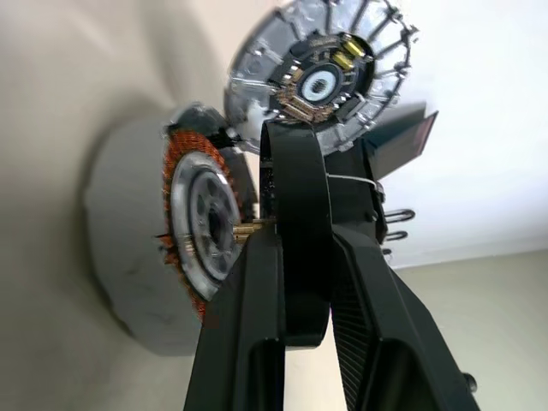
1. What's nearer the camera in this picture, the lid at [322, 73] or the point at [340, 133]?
lid at [322, 73]
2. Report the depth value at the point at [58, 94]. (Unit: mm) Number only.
97
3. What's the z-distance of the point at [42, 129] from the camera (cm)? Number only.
9.0
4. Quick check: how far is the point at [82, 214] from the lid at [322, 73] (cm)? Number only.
11.4
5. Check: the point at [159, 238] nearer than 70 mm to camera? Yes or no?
no
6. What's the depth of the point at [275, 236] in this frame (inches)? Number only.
3.3
